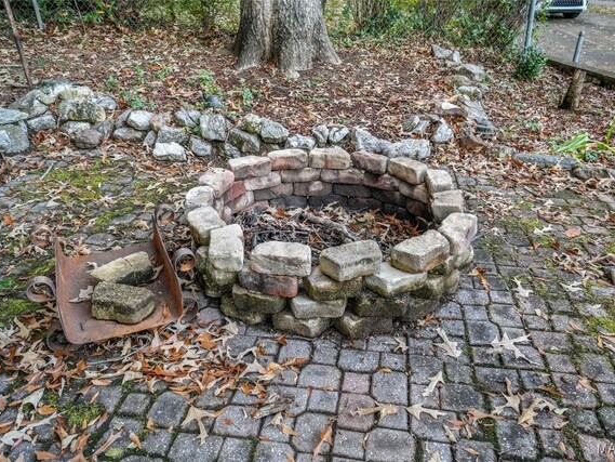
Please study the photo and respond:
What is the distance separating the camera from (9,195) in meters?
4.65

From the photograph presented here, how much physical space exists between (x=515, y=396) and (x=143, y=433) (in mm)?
2006

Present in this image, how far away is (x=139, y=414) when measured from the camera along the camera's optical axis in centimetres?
255

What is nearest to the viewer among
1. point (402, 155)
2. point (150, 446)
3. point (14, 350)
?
point (150, 446)

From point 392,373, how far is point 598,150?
454 cm

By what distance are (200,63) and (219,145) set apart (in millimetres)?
1911

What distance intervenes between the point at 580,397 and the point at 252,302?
2004mm

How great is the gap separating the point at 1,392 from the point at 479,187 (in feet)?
14.4

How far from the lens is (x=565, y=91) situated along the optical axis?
7696 mm

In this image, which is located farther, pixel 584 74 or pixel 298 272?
pixel 584 74

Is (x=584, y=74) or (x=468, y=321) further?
(x=584, y=74)

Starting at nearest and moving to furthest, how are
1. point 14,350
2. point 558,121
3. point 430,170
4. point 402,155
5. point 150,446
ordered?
point 150,446 → point 14,350 → point 430,170 → point 402,155 → point 558,121

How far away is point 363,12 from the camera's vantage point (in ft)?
27.5

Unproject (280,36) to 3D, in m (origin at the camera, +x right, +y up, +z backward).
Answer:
(-0.36, 2.61, -6.35)

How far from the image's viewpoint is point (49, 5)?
27.1ft

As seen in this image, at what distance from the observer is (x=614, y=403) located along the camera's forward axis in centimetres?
256

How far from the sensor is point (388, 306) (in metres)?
3.03

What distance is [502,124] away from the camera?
6.33 meters

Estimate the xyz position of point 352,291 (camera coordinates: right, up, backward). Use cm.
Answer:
(29, -39, -300)

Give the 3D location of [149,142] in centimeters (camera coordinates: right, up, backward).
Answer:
(-181, 102, -549)

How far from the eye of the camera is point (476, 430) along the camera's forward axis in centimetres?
243

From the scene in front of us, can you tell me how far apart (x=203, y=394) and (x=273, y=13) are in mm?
5260
